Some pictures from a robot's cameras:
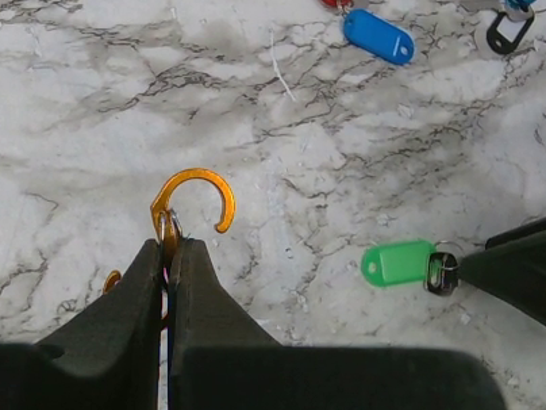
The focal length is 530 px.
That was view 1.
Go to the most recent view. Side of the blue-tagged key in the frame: right.
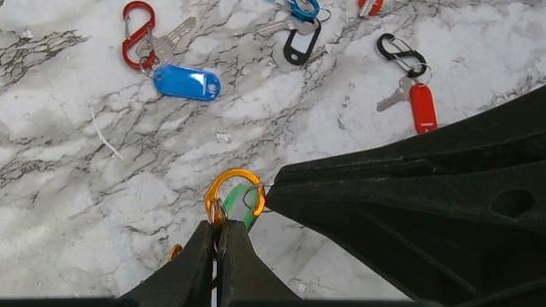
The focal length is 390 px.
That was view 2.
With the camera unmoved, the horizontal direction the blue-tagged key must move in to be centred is right.
